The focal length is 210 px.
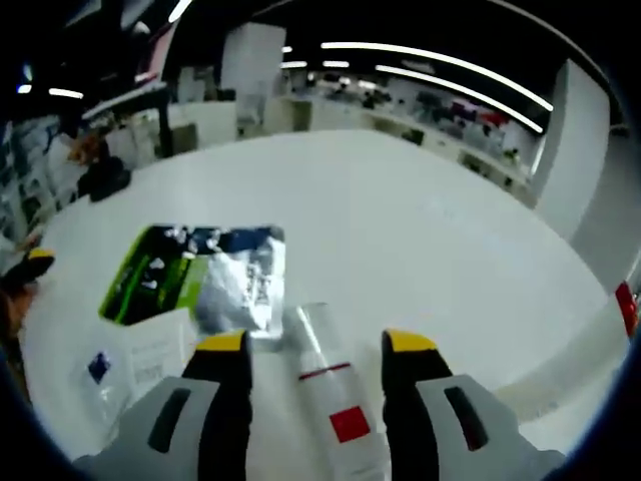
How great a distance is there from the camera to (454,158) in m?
1.70

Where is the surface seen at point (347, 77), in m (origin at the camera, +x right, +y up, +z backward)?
(0.622, 3.481, -3.565)

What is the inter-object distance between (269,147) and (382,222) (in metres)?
0.32

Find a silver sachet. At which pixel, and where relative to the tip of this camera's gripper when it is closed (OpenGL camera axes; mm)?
(240, 286), offset (-68, 21, -21)

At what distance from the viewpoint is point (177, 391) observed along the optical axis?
45 mm

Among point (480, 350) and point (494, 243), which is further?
point (494, 243)

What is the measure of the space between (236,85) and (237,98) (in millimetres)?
290

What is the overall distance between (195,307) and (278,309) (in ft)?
0.20

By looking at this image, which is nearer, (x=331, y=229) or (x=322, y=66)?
(x=331, y=229)

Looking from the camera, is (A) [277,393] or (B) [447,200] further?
(B) [447,200]

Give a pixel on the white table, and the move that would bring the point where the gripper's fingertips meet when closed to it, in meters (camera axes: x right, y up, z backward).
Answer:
[421,230], offset (0.117, 0.067, -0.116)

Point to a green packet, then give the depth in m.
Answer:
(150, 276), 0.138 m

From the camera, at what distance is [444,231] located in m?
0.25

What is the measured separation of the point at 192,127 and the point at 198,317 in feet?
6.16

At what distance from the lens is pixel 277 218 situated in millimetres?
224

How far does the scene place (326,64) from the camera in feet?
11.61

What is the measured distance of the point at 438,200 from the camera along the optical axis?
331mm

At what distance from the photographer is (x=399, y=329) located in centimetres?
13.9

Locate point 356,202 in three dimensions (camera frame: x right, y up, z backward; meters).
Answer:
(0.050, 0.049, -0.273)

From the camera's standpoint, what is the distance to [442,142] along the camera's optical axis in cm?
170.3
